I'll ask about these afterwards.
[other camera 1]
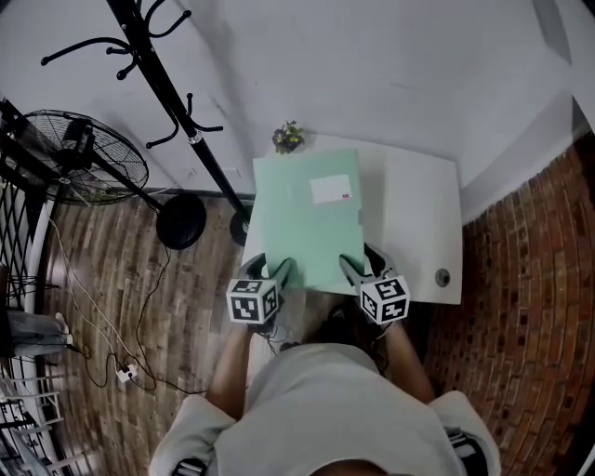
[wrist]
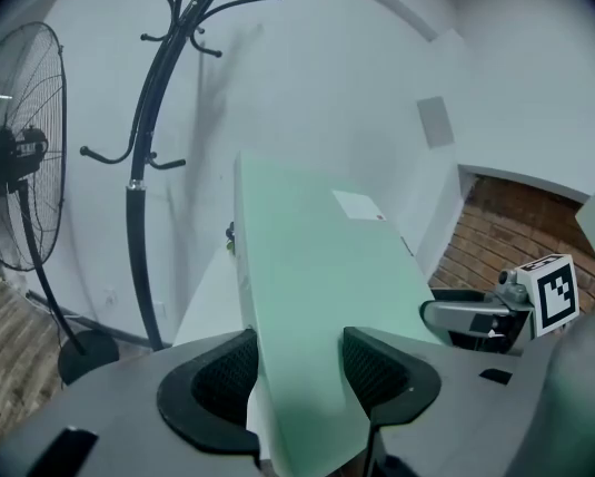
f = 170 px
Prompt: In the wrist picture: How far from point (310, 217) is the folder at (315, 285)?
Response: It's about 56 mm.

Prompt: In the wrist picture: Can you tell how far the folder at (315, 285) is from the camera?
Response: Its depth is about 109 mm.

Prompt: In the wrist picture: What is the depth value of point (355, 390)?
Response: It's about 69 mm away.

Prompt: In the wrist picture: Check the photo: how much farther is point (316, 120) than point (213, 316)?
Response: About 218 mm.

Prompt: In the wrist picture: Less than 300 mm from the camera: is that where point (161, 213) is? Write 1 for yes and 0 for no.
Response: 0

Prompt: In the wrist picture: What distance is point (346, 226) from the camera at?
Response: I'd estimate 147 mm.

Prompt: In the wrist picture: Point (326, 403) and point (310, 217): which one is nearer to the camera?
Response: Point (326, 403) is the nearer one.

